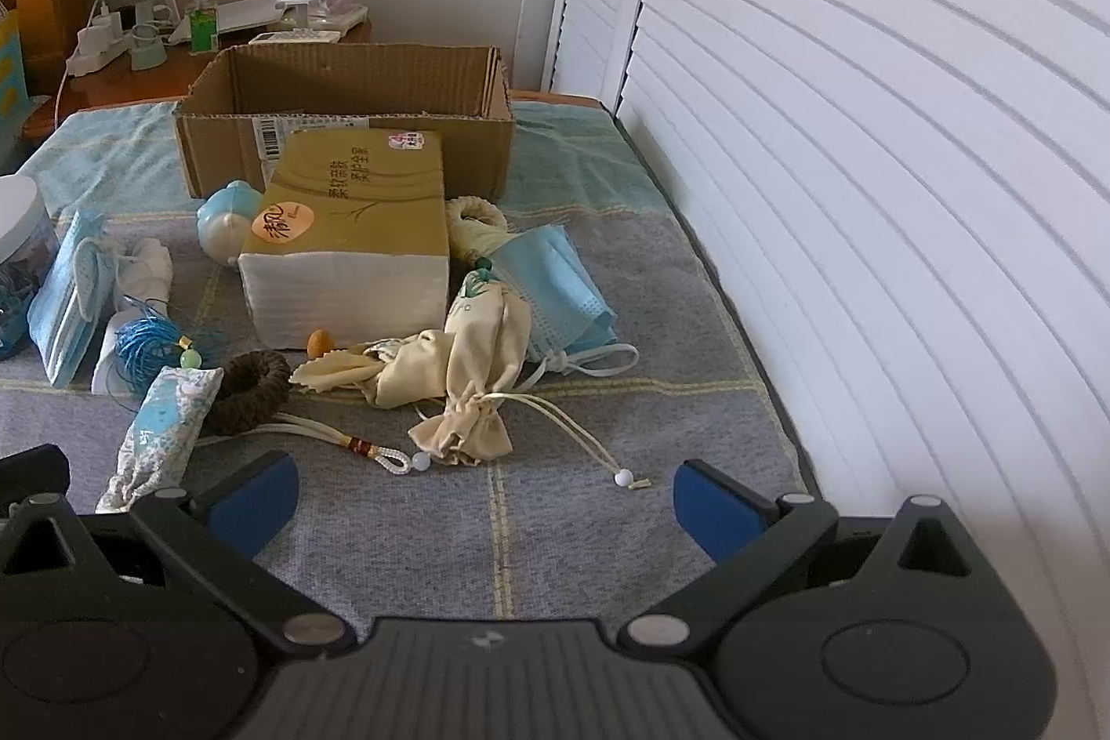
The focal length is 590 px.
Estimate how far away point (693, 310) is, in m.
0.329
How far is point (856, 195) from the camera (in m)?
0.234
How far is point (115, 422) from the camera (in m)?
0.239
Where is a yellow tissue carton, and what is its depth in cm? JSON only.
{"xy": [344, 249], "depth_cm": 24.7}
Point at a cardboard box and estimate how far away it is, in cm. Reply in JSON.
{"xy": [262, 93], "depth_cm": 44.0}
